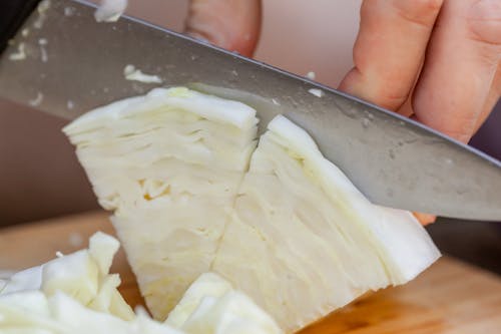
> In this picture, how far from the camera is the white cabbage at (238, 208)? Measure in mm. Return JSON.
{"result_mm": 327}
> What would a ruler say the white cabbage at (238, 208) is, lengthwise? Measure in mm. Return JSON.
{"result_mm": 105}
